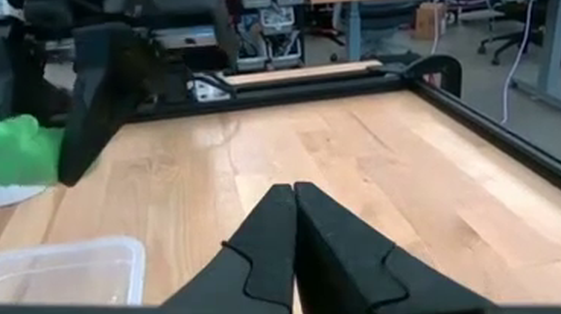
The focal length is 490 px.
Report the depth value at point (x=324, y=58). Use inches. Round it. It's 130 in away.
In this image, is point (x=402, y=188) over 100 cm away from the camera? nope
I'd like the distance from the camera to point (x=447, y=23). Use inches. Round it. 157 in or so.
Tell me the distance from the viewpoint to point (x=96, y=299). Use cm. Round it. Maybe 35 cm.
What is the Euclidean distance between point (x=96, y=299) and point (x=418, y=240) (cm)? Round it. approx 26 cm
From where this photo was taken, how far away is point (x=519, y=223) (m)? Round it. I'd estimate 0.44 m.
